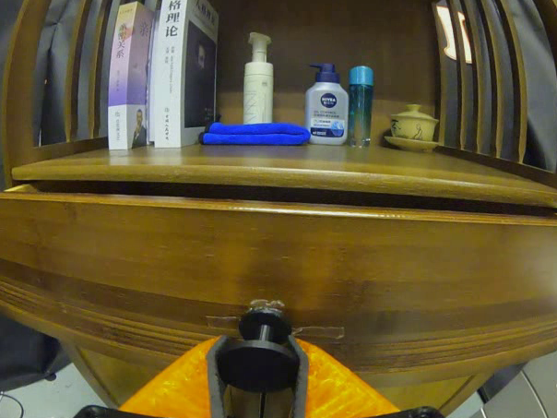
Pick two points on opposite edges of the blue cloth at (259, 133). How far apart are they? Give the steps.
True span ≈ 13.3 cm
Opposite edges: (203, 133), (309, 133)
Apparent span = 309 - 203 = 106 px
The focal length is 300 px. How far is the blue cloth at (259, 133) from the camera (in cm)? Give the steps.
Distance = focal length · true span / apparent span = 300 · 13.3 / 106 = 37.6 cm
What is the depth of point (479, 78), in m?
0.295
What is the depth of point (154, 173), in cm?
20.5
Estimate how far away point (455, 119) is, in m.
0.408
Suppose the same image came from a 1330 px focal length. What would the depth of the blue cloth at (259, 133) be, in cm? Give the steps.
Distance = focal length · true span / apparent span = 1330 · 13.3 / 106 = 166.9 cm
